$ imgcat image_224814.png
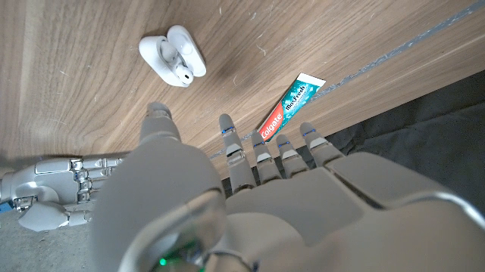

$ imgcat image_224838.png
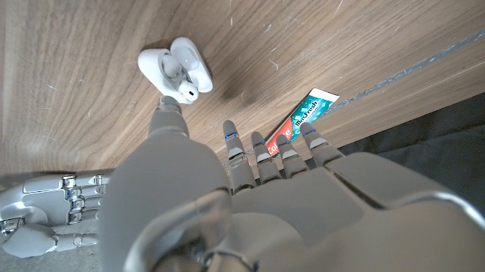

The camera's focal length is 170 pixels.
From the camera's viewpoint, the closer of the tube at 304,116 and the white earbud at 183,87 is the white earbud.
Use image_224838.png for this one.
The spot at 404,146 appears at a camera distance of 44cm.
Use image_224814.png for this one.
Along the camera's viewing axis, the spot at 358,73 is 30cm out.
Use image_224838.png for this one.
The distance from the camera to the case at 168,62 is 14cm.
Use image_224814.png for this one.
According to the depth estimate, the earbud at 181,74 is 19cm from the camera.
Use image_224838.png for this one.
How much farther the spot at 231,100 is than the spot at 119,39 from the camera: 10cm.
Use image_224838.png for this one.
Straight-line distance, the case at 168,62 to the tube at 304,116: 22cm.
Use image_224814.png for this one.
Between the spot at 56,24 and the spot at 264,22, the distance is 19cm.
